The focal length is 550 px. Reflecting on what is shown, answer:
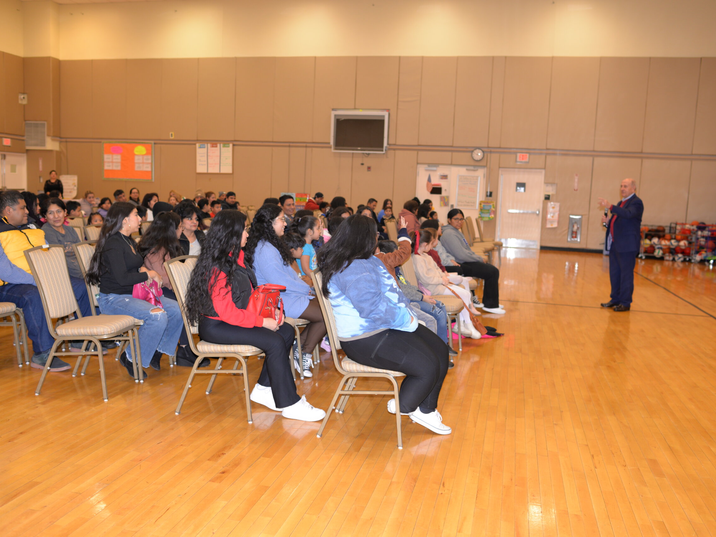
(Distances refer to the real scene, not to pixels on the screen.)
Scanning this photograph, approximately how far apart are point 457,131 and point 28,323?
11.4 metres

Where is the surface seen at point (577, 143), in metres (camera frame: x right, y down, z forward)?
(5.32, -3.01, 13.22)

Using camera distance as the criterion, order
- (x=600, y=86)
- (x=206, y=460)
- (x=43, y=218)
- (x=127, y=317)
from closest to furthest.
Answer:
(x=206, y=460) < (x=127, y=317) < (x=43, y=218) < (x=600, y=86)

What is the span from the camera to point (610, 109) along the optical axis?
12963 mm

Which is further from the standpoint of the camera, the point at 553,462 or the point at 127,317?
the point at 127,317

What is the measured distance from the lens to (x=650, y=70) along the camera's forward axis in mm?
12729

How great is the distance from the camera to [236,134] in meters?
14.3

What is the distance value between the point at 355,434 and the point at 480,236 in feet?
24.3

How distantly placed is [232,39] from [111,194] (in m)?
5.34

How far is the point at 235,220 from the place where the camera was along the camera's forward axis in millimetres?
3147

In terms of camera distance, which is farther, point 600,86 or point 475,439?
point 600,86

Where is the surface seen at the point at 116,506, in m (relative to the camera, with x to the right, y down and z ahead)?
(-0.98, 0.96, 2.23)

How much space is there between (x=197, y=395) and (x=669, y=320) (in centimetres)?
535

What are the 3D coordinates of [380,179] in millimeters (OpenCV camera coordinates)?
(582, -2254, 13917)

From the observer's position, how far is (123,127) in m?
14.7

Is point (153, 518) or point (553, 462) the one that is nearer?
point (153, 518)

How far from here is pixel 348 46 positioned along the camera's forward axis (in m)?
13.7

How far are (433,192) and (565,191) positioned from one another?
10.6ft

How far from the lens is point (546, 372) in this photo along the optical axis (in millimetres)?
4241

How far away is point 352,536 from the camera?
2094 mm

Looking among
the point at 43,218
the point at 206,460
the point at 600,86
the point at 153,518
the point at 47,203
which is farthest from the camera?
the point at 600,86

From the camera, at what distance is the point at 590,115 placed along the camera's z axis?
1305 cm

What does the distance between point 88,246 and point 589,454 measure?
3591mm
